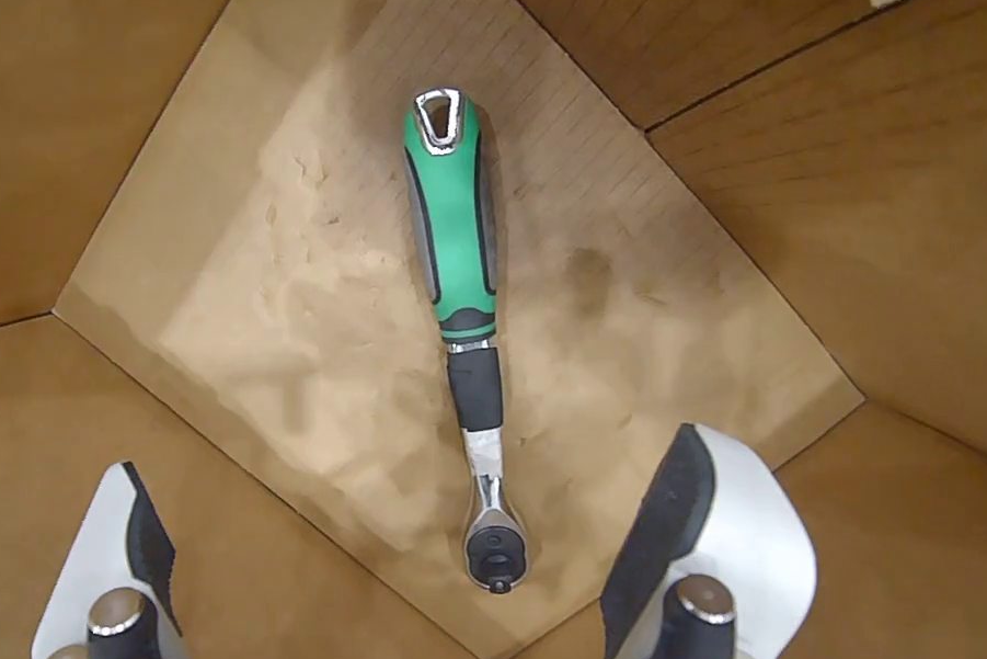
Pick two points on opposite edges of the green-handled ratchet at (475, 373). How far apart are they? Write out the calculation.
Real span: about 20.1 cm
Endpoints: (435, 89), (506, 591)
Span in pixels = sqrt((506 - 435)^2 + (591 - 89)^2) = 507 px
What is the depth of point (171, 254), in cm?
22.2
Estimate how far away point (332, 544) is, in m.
0.270
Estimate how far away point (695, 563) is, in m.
0.075
